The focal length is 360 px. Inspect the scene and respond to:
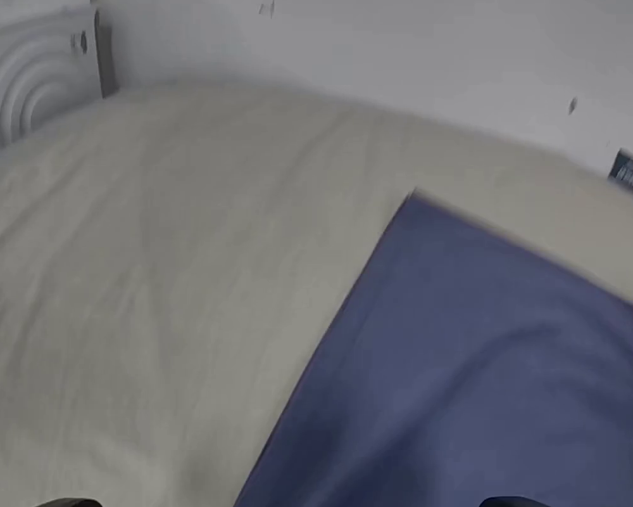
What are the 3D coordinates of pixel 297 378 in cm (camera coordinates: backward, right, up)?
(-25.0, -1.4, -9.0)

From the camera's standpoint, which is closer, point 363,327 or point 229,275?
point 363,327

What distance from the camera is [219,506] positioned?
0.553 feet

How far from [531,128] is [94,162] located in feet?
3.855

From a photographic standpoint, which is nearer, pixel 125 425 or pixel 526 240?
pixel 125 425

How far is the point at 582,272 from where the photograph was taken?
0.424 meters

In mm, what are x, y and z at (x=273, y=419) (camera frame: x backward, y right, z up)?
(-221, -28, -110)

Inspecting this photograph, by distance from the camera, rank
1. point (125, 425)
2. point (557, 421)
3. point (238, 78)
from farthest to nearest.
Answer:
point (238, 78) → point (557, 421) → point (125, 425)

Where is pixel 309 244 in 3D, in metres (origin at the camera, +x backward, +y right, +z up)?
(-0.378, -0.007, 0.009)

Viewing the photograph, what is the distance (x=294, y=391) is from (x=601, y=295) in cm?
41.5

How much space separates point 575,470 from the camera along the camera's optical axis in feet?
0.649

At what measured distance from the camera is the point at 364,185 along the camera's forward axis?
1.654 feet

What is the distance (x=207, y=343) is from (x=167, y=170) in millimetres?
332

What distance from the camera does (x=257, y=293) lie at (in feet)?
1.034

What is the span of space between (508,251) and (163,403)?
406 mm

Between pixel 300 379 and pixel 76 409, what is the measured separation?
0.557 feet

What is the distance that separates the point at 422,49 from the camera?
97.0 cm

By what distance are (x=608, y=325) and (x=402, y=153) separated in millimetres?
445

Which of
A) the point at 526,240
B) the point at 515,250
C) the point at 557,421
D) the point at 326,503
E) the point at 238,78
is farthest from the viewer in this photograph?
the point at 238,78

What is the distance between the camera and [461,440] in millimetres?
222

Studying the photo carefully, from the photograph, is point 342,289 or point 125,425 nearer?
point 125,425

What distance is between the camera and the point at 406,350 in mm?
280

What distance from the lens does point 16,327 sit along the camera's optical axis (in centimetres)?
25.0
